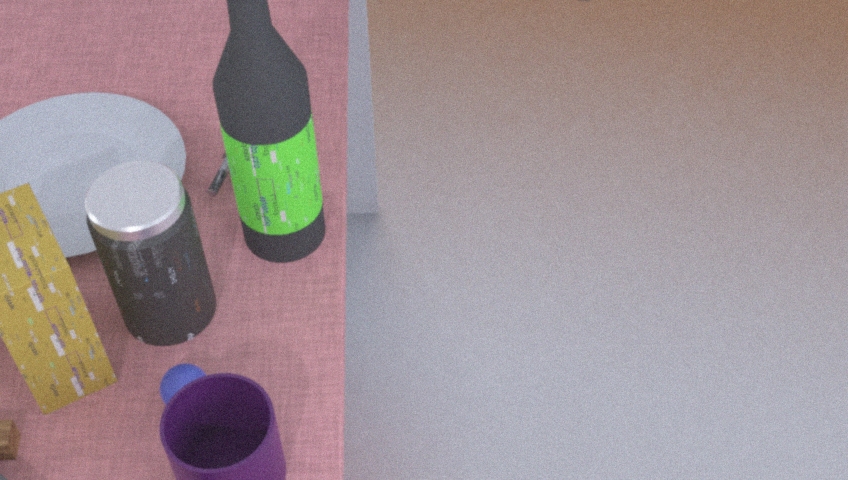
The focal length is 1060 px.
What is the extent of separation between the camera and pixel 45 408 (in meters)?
0.855

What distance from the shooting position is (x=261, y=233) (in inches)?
36.80

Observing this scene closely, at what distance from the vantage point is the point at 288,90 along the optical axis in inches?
32.41

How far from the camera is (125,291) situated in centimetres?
84.4

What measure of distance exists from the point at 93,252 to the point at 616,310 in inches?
43.19

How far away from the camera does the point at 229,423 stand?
841mm

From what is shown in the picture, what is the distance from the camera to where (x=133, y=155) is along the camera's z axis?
104.7cm

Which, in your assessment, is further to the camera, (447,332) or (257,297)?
(447,332)

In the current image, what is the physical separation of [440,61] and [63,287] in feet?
5.246

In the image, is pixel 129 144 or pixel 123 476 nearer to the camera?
pixel 123 476

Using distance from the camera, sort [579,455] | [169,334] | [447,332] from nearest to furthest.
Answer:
[169,334] < [579,455] < [447,332]

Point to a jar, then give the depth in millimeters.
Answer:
(151, 252), 806 millimeters

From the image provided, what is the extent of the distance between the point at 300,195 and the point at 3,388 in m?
0.294

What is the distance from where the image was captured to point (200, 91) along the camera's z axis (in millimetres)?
1113

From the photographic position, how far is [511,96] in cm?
221.4

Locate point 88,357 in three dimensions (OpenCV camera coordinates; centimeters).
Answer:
(-26.7, 9.4, 84.1)

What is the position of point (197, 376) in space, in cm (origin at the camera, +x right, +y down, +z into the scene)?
(-18.1, 10.9, 84.3)

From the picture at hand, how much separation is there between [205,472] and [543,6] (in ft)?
6.096
